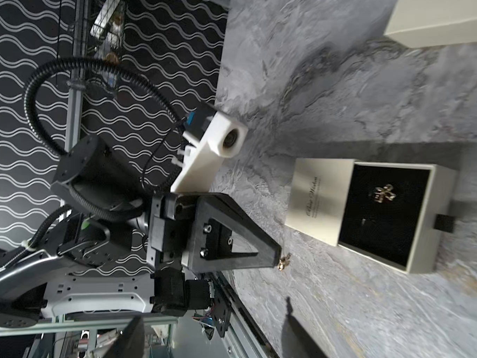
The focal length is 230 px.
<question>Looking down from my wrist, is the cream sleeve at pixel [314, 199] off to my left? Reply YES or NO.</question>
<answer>NO</answer>
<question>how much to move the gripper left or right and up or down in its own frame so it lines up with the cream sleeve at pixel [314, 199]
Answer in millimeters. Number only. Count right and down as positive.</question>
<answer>105, 26</answer>
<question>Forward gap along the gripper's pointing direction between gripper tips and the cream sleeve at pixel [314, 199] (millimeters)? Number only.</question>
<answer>161</answer>
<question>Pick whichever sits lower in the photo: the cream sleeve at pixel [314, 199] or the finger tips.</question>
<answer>the finger tips</answer>
